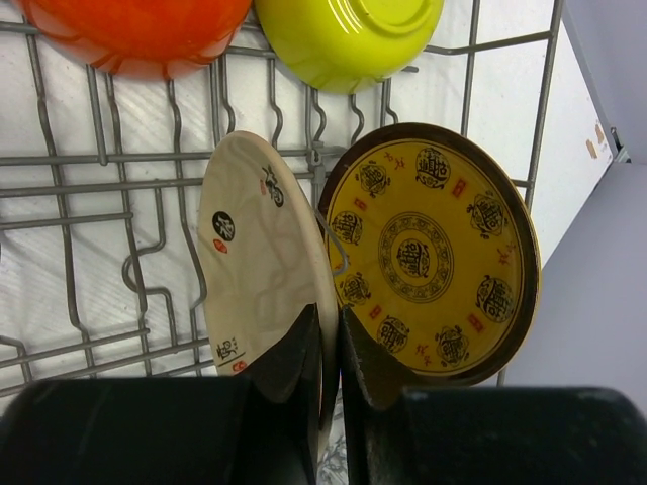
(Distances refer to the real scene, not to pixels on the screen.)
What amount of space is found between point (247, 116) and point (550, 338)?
40.5cm

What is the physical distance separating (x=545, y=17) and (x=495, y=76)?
0.250 ft

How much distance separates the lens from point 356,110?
262mm

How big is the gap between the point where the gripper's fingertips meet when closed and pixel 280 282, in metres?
0.047

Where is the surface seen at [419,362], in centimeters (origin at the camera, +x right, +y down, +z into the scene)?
(5.1, 6.7, 23.3)

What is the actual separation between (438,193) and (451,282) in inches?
1.92

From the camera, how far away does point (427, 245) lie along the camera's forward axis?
22.5 centimetres

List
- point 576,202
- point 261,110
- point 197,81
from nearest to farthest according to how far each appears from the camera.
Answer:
point 197,81 → point 261,110 → point 576,202

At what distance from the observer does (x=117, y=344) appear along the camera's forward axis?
22.9 cm

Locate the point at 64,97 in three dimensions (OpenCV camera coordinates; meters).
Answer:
(-0.127, -0.072, 0.186)

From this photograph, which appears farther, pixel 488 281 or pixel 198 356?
pixel 198 356

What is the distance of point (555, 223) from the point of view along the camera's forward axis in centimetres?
43.2

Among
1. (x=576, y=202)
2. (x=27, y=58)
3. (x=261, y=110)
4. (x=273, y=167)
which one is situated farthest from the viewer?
(x=576, y=202)

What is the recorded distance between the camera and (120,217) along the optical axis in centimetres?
21.1

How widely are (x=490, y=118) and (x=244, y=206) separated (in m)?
0.245

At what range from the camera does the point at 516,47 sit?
332 mm

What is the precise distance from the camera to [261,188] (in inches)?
7.16

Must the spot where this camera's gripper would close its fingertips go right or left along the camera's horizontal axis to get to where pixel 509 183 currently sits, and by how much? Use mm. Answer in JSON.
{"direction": "right", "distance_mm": 80}

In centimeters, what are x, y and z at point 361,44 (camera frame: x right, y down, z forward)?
(1.5, -10.4, 20.1)

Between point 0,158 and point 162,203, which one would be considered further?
point 162,203

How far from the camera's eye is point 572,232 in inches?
19.37

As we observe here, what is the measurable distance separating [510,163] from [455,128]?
0.082 meters

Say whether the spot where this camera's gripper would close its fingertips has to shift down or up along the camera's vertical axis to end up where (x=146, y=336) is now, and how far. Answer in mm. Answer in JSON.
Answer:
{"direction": "down", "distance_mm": 35}

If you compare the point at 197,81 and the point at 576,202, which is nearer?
the point at 197,81

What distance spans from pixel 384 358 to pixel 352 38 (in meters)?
0.169

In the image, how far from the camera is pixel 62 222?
7.79 inches

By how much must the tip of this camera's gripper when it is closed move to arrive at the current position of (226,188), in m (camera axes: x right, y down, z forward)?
(-0.052, -0.049, 0.053)
